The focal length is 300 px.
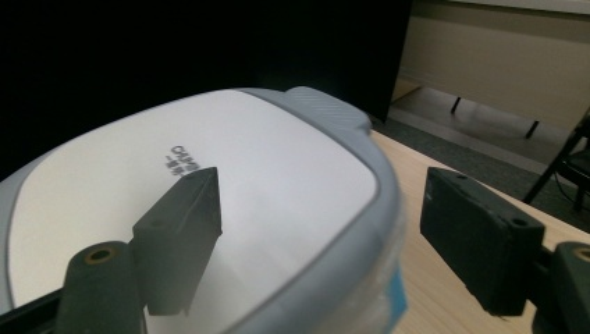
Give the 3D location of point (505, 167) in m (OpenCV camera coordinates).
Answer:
(1.059, 0.005, 1.504)

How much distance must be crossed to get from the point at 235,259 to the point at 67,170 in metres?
0.133

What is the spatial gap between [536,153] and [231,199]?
1934 mm

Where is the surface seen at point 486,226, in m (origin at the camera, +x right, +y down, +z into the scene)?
(0.045, 0.014, 0.071)

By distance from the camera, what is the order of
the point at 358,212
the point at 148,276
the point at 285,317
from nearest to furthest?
the point at 148,276 → the point at 285,317 → the point at 358,212

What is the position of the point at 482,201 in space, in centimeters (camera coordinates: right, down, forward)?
(4.7, 0.9, 7.5)

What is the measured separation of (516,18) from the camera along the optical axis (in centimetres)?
129.7

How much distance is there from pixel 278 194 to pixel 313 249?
1.43 inches

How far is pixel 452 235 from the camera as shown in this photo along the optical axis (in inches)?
3.28

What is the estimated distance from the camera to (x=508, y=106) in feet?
4.891

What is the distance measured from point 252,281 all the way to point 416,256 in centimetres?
34.3

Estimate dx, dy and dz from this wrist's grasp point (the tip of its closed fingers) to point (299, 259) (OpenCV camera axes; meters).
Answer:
(-0.007, 0.029, 0.004)

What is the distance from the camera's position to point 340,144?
0.567ft

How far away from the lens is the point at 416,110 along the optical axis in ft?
6.603

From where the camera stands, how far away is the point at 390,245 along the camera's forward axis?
13.2cm

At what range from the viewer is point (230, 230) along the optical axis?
13.2cm

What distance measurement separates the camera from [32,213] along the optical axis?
0.153 meters

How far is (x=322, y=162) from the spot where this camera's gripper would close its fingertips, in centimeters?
4.9

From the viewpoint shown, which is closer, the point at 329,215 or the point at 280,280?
the point at 280,280

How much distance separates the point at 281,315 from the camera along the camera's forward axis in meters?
0.103

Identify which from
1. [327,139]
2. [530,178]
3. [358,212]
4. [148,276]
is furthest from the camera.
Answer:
[530,178]

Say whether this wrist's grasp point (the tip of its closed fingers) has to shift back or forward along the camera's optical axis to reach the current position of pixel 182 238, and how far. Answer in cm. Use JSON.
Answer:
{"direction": "back", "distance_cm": 4.2}

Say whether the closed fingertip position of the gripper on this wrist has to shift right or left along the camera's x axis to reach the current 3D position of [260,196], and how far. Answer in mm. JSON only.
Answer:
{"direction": "left", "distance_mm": 25}

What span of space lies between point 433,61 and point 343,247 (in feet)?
5.924

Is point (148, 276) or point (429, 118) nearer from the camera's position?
point (148, 276)

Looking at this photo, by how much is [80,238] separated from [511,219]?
0.166 metres

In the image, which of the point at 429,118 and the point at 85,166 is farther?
the point at 429,118
